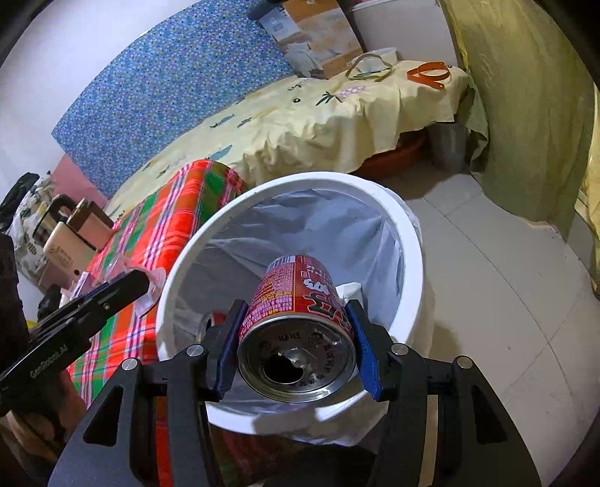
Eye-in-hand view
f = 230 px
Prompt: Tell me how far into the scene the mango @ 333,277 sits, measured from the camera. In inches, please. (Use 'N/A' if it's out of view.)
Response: N/A

